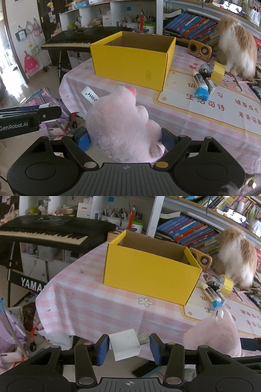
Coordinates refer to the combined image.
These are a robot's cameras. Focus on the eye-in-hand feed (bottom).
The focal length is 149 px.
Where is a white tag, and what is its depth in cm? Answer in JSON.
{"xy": [125, 344], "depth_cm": 13.5}
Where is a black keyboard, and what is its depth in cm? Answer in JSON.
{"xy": [50, 231], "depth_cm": 68.6}
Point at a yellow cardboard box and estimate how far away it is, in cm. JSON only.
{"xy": [150, 274], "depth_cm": 36.1}
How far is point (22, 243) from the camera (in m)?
1.09
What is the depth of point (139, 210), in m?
0.94
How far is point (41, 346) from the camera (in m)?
0.94
